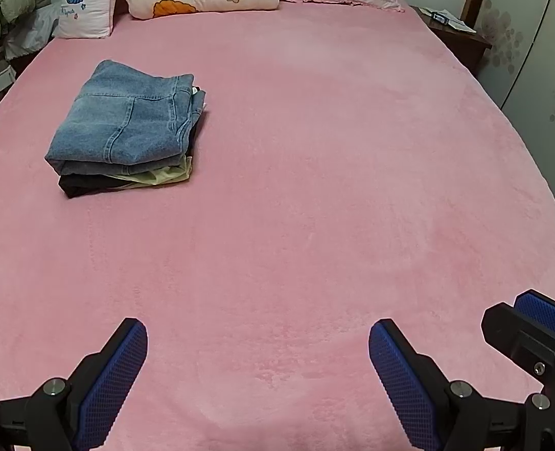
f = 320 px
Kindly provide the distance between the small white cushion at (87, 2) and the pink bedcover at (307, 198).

125.3 cm

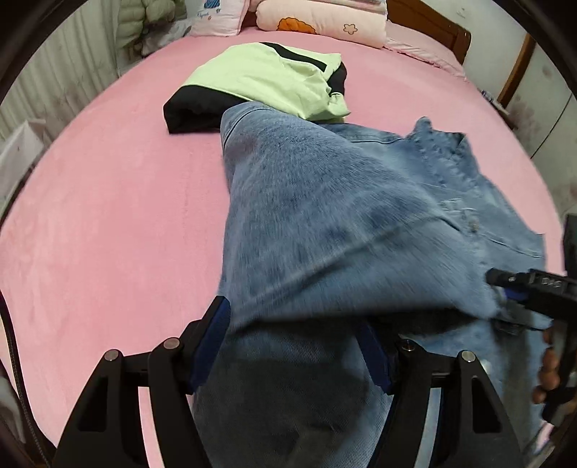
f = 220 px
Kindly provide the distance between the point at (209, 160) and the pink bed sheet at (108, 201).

14.5 cm

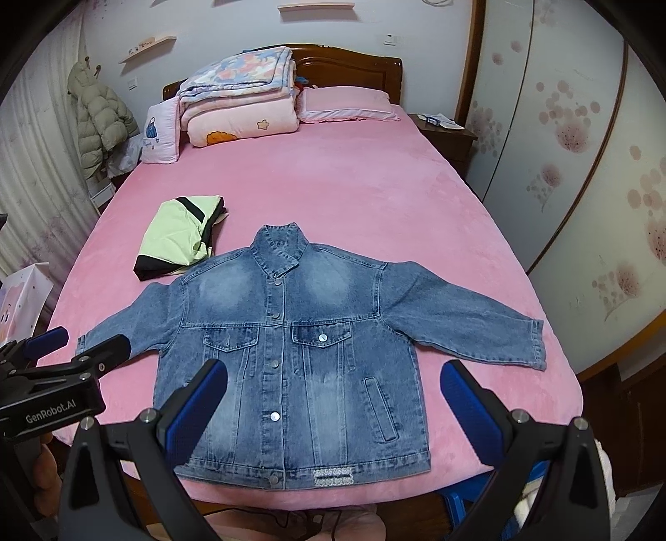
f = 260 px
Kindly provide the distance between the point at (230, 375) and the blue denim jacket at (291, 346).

14.5 cm

